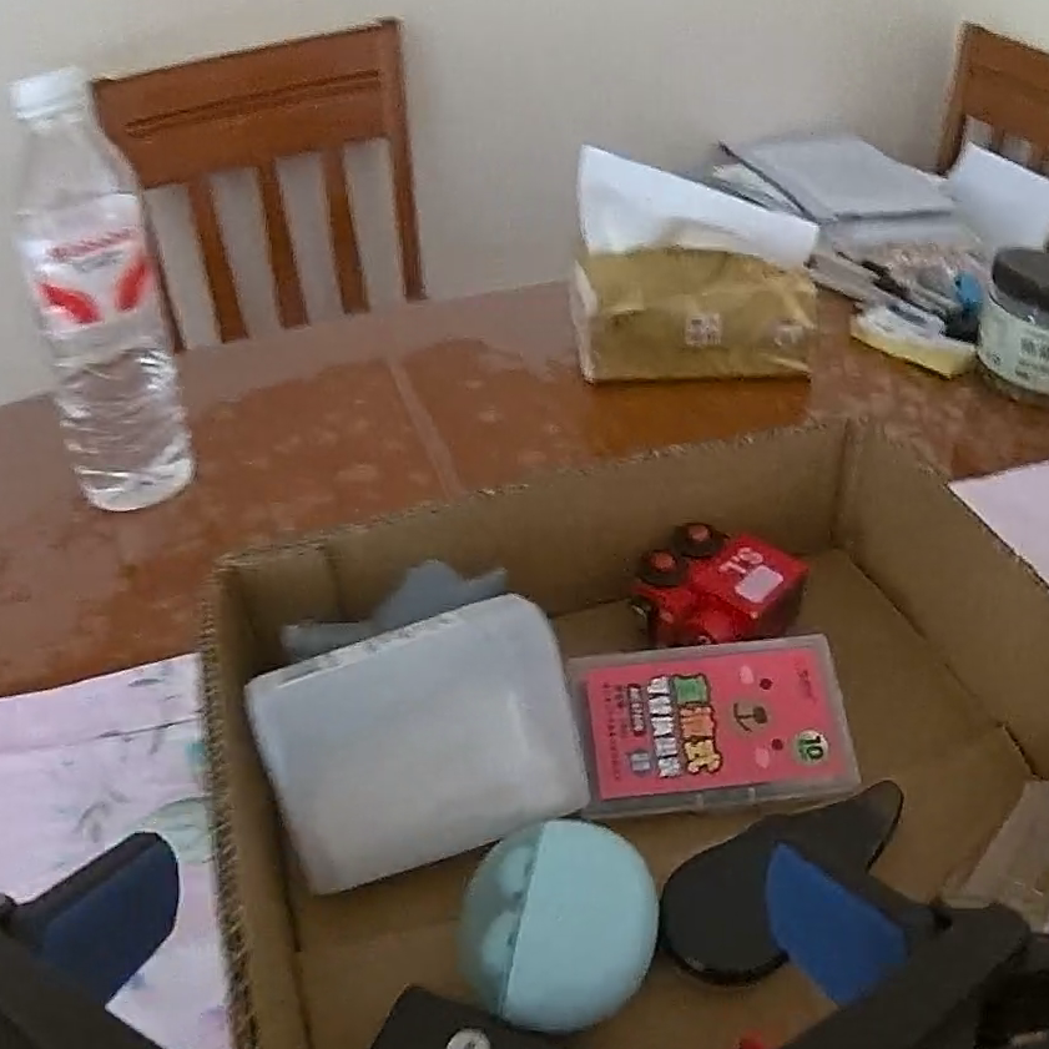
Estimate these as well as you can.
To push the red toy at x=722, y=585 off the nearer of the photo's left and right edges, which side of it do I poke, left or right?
left
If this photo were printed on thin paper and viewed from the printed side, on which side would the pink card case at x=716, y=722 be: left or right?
right
